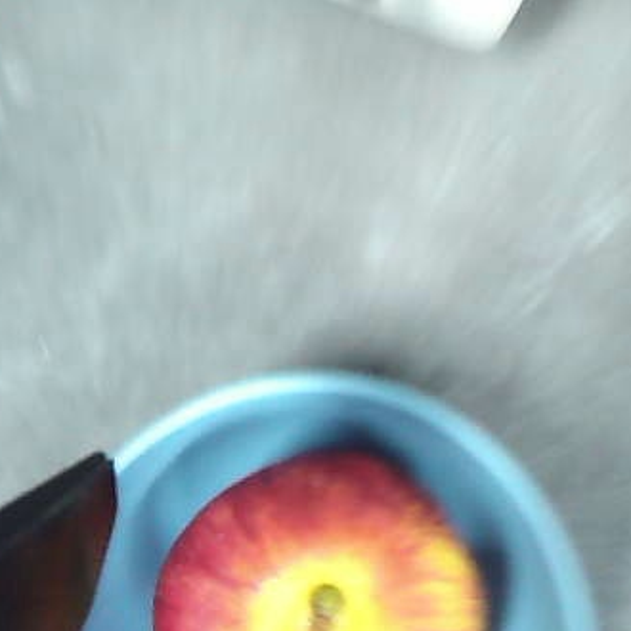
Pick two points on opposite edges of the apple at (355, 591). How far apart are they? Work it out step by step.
Physical size ≈ 6.6 cm
Endpoints: (157, 591), (482, 591)
Size in pixels = 482 − 157 = 325 px
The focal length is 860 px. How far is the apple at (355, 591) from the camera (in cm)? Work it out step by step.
Depth = focal length × physical size / size in pixels = 860 × 6.6 / 325 = 17.5 cm
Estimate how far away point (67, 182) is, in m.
0.256
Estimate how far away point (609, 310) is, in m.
0.249
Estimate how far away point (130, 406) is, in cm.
24.1
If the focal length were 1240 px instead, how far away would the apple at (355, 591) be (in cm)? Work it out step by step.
Depth = focal length × physical size / size in pixels = 1240 × 6.6 / 325 = 25.2 cm
